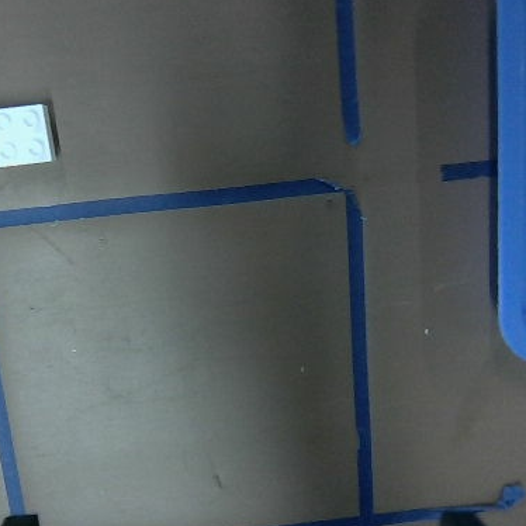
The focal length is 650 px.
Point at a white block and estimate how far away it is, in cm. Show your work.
Position in the image: (21, 128)
Edge pixels: (17, 107), (23, 163)
Size in the image = √((23 - 17)² + (163 - 107)²) = 56 px
Real size ≈ 3.1 cm
Distance = focal length · real size / size in the image = 650 · 3.1 / 56 = 36.0 cm
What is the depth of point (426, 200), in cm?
40.8
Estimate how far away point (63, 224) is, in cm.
40.0
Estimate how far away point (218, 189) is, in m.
0.400
